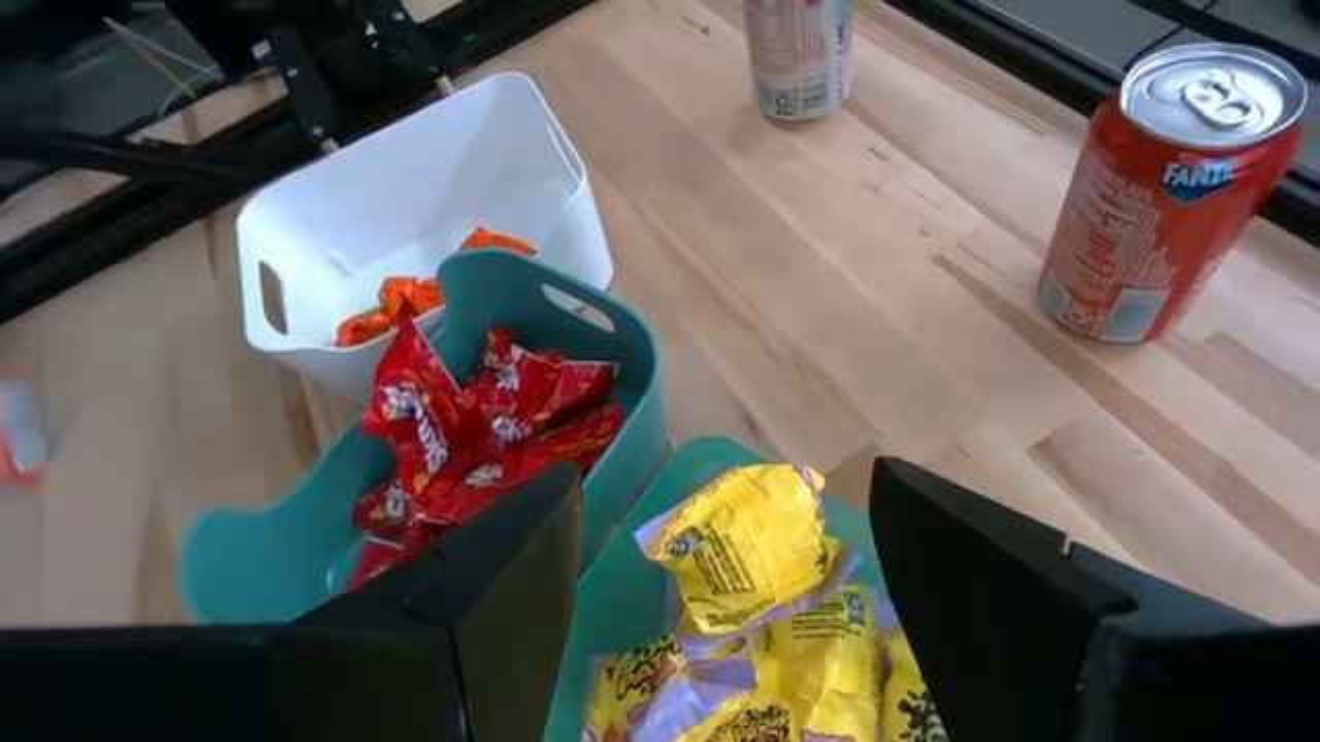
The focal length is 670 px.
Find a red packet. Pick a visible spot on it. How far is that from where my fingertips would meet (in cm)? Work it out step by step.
Where the fingertips would meet: pixel (737, 485), depth ≈ 10.9 cm
Red packet: pixel (419, 411), depth ≈ 32.0 cm
Ahead = object depth - fingertip depth = 32.0 - 10.9 = 21.1 cm
Right of the fingertips ≈ -13.2 cm
Down from the fingertips ≈ 0.1 cm
Straight-line distance = √(ahead² + right² + down²) = √(21.1² + (-13.2)² + 0.1²) = 24.9 cm
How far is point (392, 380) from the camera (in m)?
0.320
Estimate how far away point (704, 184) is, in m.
0.442
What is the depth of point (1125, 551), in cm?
27.9
